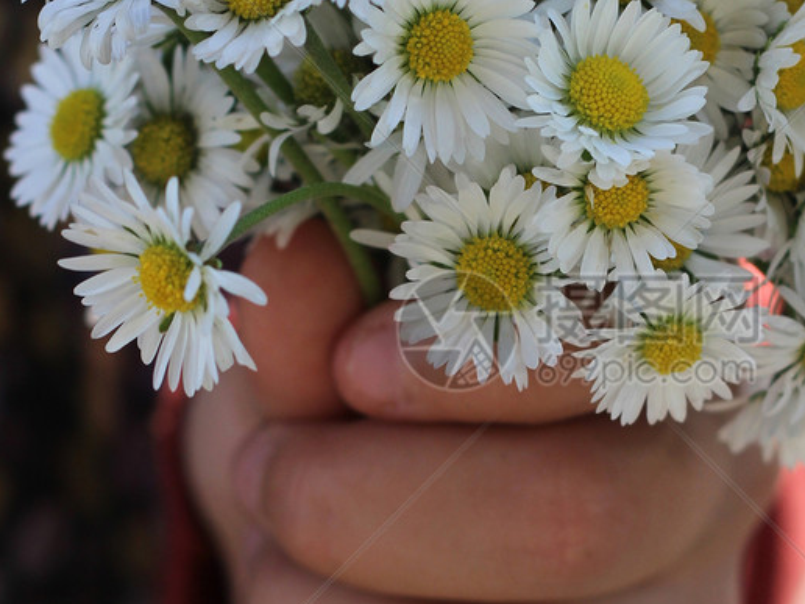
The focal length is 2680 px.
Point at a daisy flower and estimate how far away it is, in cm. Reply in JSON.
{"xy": [159, 283], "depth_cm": 28.0}
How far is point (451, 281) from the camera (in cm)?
28.4
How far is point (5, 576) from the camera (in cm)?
41.1
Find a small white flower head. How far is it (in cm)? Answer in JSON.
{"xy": [446, 55], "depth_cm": 27.4}
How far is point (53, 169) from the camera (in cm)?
30.7
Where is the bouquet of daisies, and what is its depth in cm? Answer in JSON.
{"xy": [598, 56], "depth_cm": 27.2}
